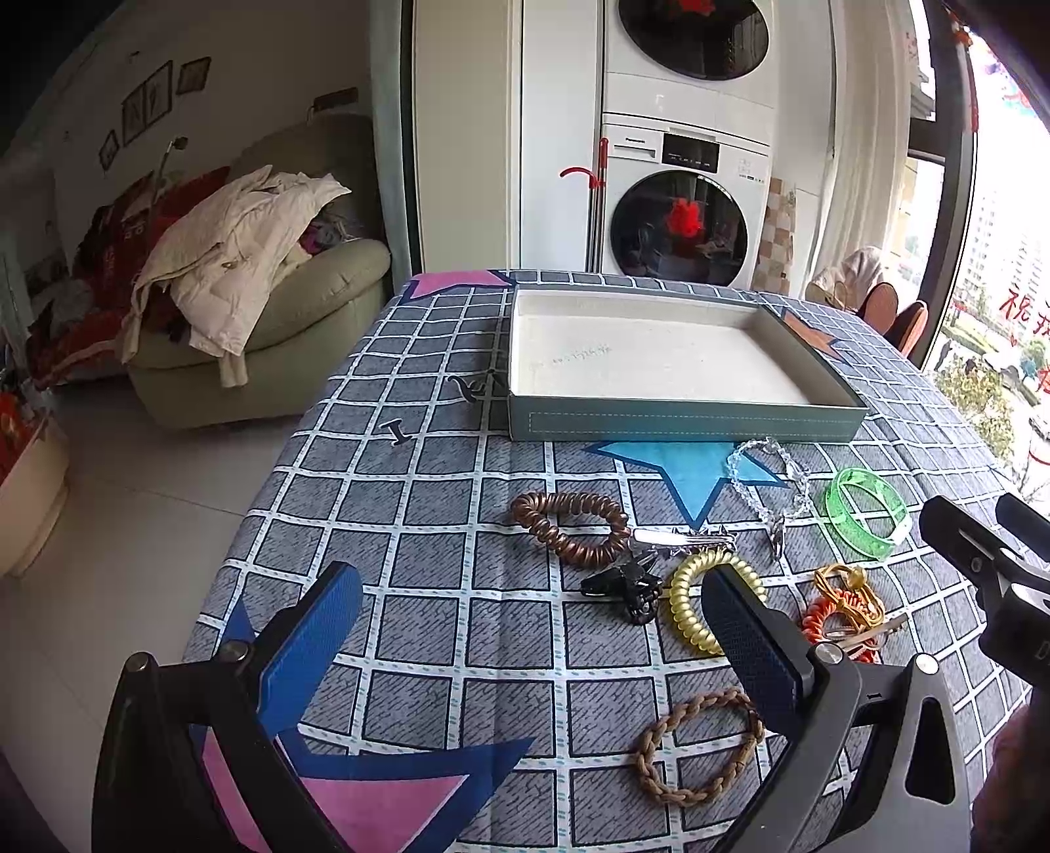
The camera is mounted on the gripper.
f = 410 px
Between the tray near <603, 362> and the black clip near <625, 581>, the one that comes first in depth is the black clip.
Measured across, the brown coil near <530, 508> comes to 5 cm.
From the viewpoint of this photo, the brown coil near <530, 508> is 20 cm away.
